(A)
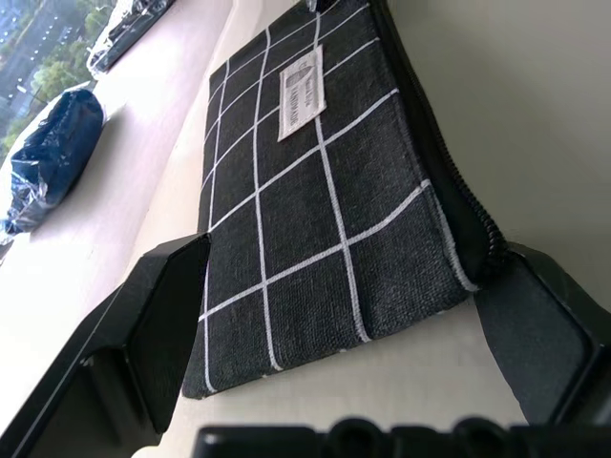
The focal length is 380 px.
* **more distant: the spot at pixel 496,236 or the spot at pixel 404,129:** The spot at pixel 404,129.
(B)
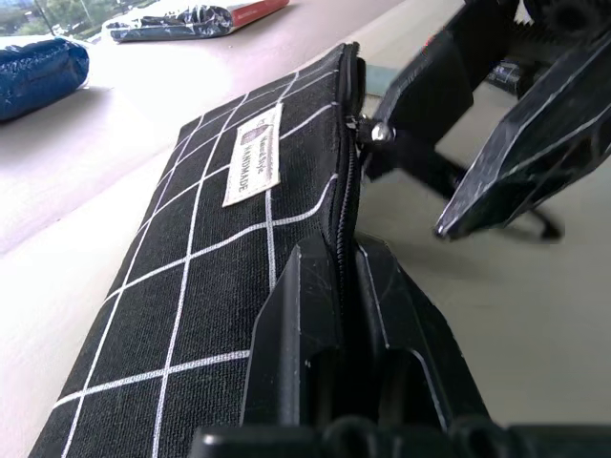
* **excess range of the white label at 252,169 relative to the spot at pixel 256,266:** 3 cm.
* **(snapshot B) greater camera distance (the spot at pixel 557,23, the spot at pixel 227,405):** The spot at pixel 557,23.
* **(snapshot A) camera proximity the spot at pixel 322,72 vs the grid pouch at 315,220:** The grid pouch at 315,220.
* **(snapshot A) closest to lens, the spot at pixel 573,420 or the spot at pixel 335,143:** The spot at pixel 573,420.
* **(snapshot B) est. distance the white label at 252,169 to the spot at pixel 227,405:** 9 cm.
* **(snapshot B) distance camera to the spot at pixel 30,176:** 28 cm.
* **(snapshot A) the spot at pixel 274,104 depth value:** 18 cm.
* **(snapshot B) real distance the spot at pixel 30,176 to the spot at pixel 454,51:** 30 cm.
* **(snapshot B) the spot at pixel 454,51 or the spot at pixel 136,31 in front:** The spot at pixel 454,51.
